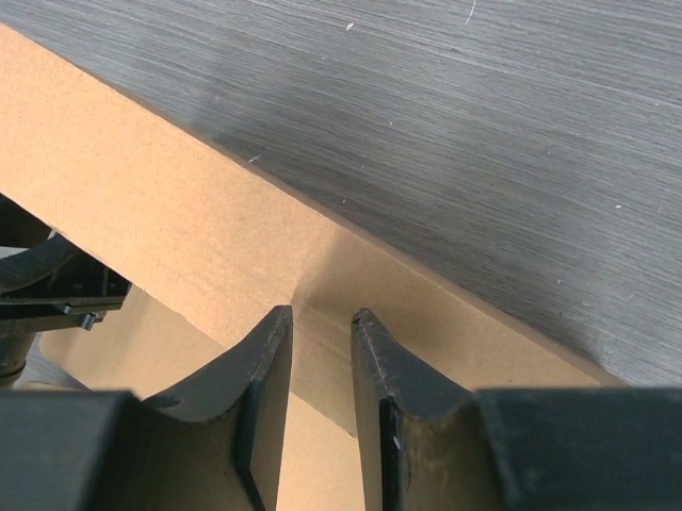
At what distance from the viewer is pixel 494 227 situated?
30.8 cm

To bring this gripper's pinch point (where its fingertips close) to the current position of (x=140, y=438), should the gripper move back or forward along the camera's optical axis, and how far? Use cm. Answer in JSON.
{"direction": "back", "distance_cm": 11.1}

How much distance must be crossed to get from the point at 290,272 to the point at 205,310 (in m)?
0.035

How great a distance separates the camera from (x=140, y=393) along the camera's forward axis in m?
0.370

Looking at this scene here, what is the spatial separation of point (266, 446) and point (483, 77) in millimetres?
287

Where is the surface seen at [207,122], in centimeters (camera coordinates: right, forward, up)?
(-10.4, 35.5, 10.3)

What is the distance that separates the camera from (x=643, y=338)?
28.9 centimetres

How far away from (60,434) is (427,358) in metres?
0.134

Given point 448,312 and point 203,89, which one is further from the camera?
point 203,89

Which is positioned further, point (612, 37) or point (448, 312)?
point (612, 37)

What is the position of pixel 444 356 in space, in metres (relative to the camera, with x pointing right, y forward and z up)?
(0.034, 0.154, -0.033)

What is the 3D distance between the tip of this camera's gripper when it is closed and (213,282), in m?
0.044

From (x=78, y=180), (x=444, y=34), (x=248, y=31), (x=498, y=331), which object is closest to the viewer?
(x=498, y=331)

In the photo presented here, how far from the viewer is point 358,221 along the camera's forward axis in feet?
1.081

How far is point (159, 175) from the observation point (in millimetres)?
170

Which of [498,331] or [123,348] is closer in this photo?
[498,331]

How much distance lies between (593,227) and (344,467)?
0.785 ft

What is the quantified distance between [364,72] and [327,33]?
0.134 feet

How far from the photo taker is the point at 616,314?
0.292 m

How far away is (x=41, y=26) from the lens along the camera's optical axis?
390 millimetres

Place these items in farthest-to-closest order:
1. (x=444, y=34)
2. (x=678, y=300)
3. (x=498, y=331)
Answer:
(x=444, y=34)
(x=678, y=300)
(x=498, y=331)

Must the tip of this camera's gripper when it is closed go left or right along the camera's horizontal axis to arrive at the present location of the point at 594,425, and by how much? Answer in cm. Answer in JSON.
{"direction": "right", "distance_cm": 2.5}

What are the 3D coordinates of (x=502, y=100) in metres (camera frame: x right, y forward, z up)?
(0.105, 0.304, 0.101)

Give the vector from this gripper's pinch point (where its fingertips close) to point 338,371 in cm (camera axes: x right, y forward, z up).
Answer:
(0.6, 1.0, -2.0)

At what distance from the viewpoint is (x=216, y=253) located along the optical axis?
0.166 meters

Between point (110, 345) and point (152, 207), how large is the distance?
25.6 centimetres

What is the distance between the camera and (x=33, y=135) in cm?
17.9
